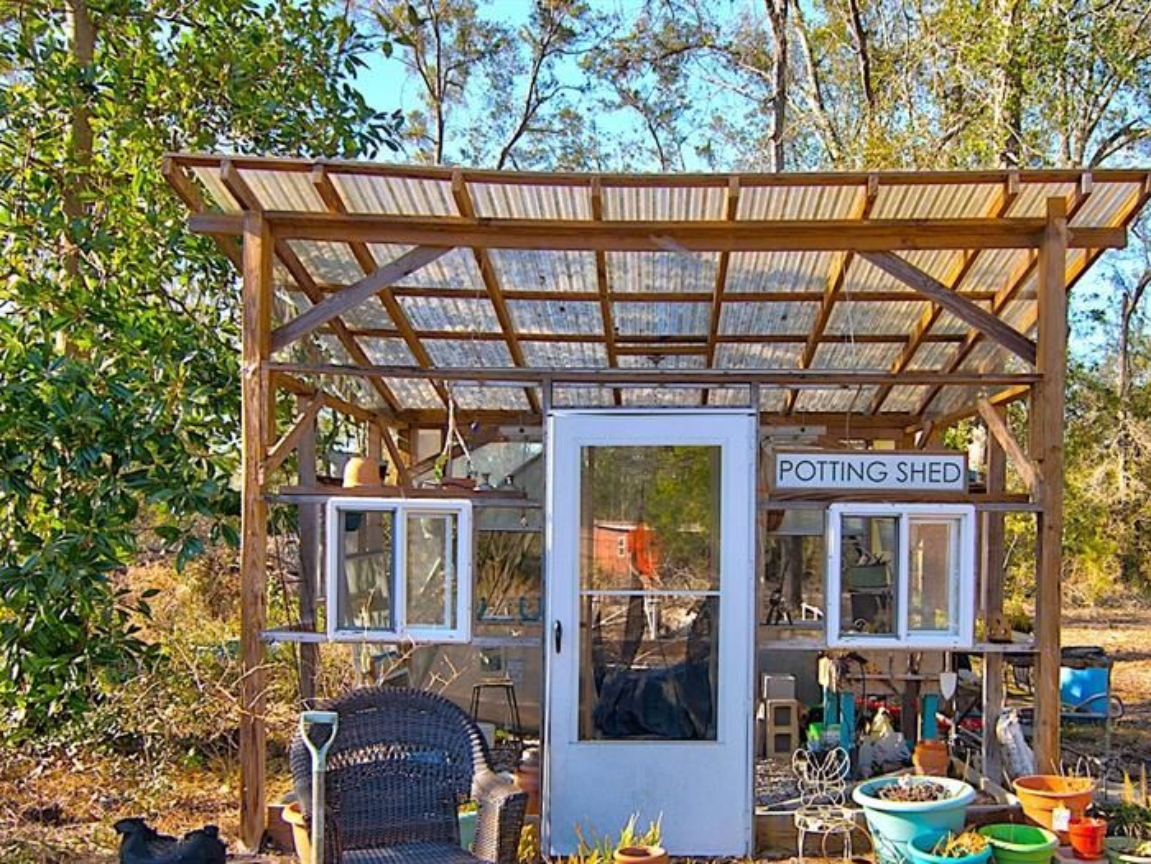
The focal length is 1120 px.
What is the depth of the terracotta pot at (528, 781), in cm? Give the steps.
Edges: (529, 747), (529, 816)
Actual size ≈ 34.6 cm
Size in the image = 816 - 747 = 69 px
Depth = focal length * actual size / size in the image = 1120 * 34.6 / 69 = 561.6 cm
